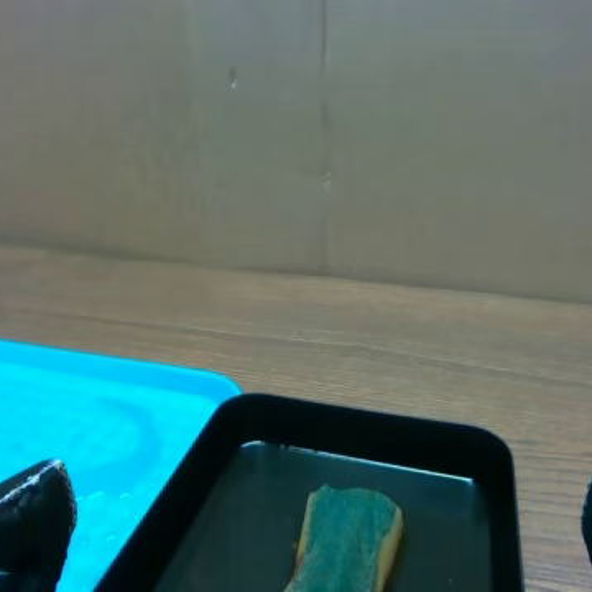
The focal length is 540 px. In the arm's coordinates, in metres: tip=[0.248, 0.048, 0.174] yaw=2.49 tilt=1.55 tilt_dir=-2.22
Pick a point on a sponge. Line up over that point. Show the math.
Sponge: at (347, 535)
Where the gripper would land: below the image
Offset right in the image ≈ 0.011 m
Offset up in the image ≈ 0.122 m
Image right, in the arm's axes = (cos(yaw), sin(yaw)) = (cos(2.49), sin(2.49)) = (-0.795, 0.606)
Image up, in the arm's axes = (-sin(yaw), cos(yaw)) = (-0.606, -0.795)
Move = offset right * image right + offset up * image up = 0.011 * (-0.795, 0.606) + 0.122 * (-0.606, -0.795) = (-0.083, -0.090) m
Target = tip + move = (0.248, 0.048) + (-0.083, -0.090) = (0.165, -0.042) m
Length of the move = sqrt((-0.083)^2 + (-0.090)^2) = 0.122 m
Already lined up (within 0.02 m)? 0.122 >= 0.02, so no
